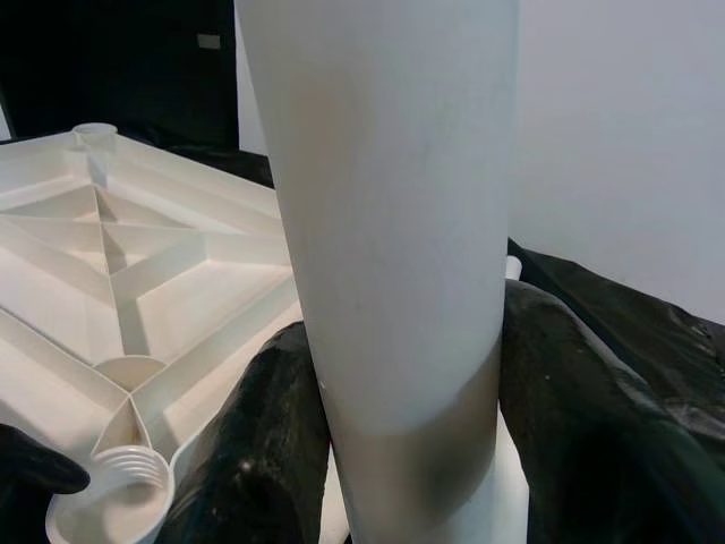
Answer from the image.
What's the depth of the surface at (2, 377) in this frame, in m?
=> 0.28
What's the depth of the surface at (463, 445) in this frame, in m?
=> 0.08
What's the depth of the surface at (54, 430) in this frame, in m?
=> 0.26
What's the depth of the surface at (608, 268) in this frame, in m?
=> 0.58
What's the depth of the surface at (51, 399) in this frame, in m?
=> 0.28
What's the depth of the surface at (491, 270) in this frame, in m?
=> 0.07
